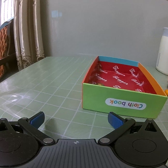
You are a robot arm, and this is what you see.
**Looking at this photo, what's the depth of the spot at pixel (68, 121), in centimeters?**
Roughly 15.0 cm from the viewpoint.

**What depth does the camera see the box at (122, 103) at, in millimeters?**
It's about 151 mm away.

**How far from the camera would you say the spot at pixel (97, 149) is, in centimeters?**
5.0 cm.

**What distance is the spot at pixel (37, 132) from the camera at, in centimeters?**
Approximately 6.4 cm.

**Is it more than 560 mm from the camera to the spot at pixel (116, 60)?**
no

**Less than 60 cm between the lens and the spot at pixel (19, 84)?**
yes

